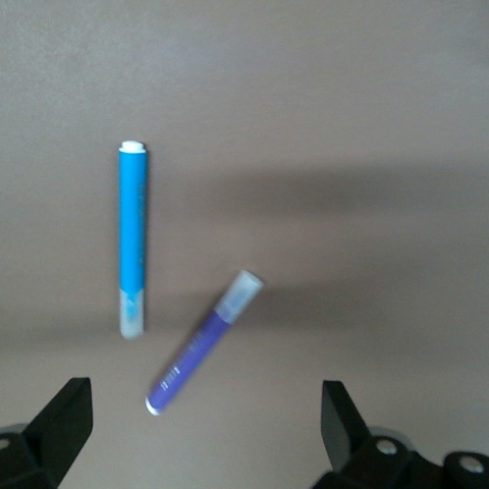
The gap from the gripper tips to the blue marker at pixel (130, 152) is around 15 centimetres.
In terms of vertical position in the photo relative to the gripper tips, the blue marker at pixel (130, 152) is further up.
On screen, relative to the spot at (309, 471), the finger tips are higher.
